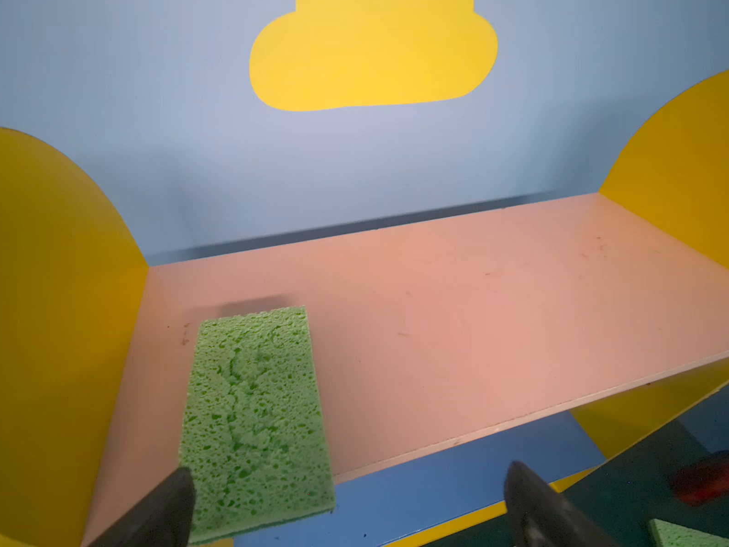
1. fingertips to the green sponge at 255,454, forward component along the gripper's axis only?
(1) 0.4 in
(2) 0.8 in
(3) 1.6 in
(3) 1.6 in
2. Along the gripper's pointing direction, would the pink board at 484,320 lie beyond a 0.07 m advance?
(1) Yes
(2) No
(1) Yes
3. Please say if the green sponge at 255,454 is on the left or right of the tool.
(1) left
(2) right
(1) left
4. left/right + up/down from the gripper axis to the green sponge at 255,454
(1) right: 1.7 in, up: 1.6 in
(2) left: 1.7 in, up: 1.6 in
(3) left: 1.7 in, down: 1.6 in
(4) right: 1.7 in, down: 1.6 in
(3) left: 1.7 in, down: 1.6 in
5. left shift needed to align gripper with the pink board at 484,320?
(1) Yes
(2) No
(2) No
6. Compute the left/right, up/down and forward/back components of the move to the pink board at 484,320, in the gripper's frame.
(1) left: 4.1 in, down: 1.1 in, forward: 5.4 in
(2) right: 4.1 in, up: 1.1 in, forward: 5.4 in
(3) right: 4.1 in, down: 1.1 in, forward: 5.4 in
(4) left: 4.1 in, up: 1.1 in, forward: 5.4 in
(3) right: 4.1 in, down: 1.1 in, forward: 5.4 in
